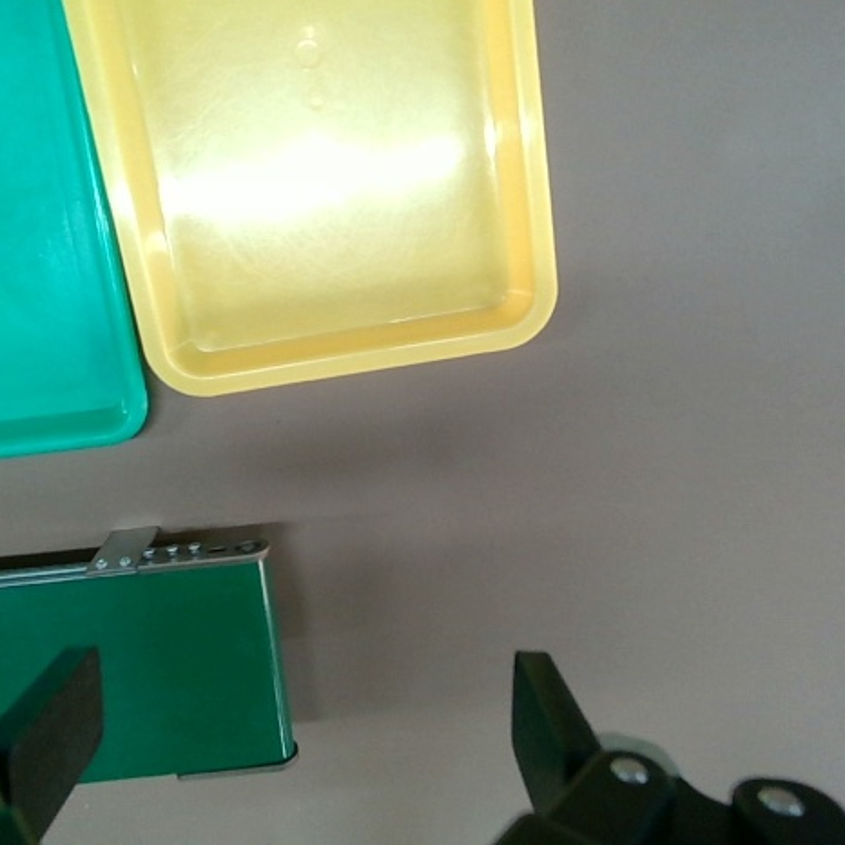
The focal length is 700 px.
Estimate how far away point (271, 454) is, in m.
0.491
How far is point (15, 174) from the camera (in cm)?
44.1
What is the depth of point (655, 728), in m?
0.556
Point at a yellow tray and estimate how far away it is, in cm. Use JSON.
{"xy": [321, 142], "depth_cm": 44.3}
